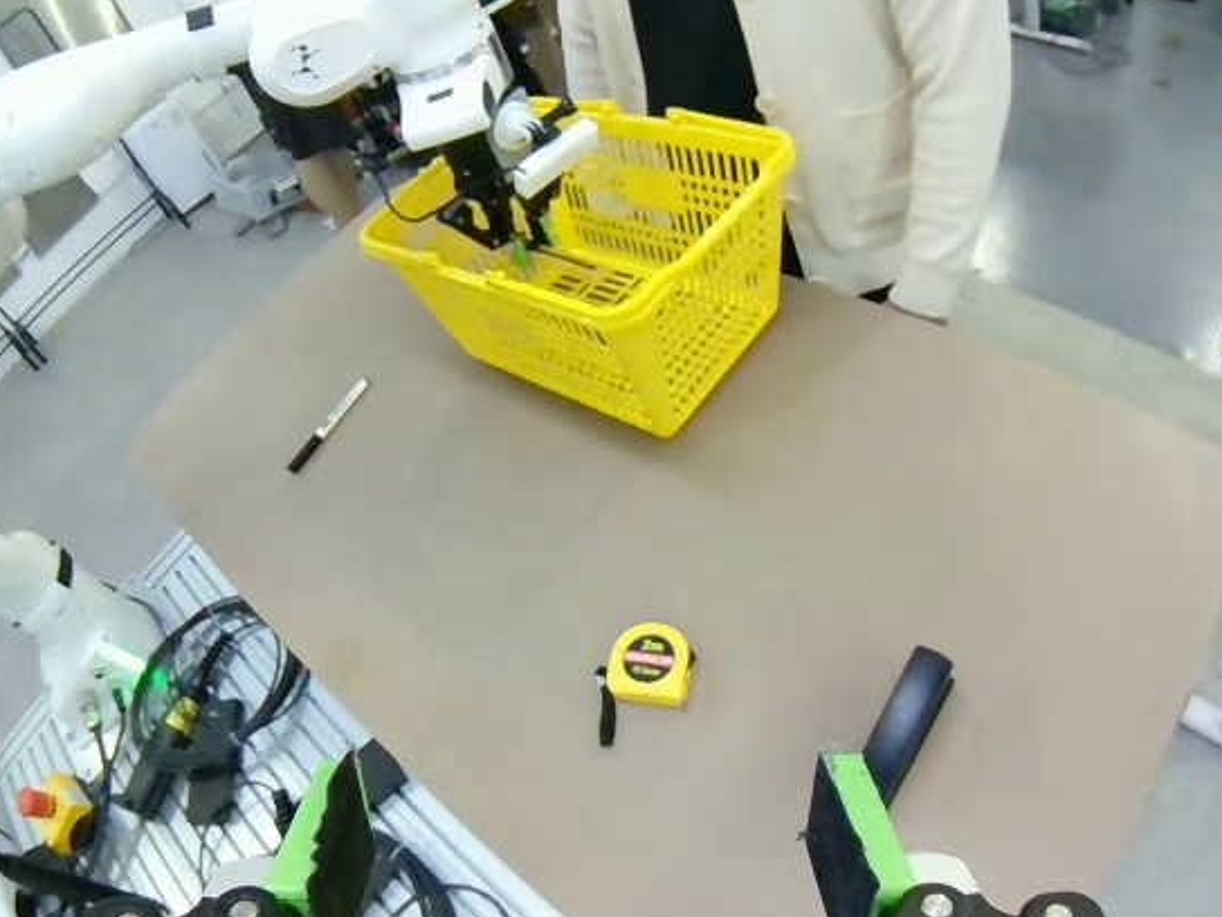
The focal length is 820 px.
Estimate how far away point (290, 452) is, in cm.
88.5
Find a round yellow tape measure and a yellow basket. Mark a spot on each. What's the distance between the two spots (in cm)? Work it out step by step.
Round yellow tape measure: pixel (652, 657), depth: about 58.4 cm
Yellow basket: pixel (627, 320), depth: about 55.0 cm
Gap in the image plane: about 23.8 cm
Depth gap = 58.4 - 55.0 = 3.4 cm
Distance = sqrt(gap in the image plane^2 + depth gap^2) = sqrt(23.8^2 + 3.4^2) = 24.0 cm
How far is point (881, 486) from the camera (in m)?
0.63
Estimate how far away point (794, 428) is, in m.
0.69
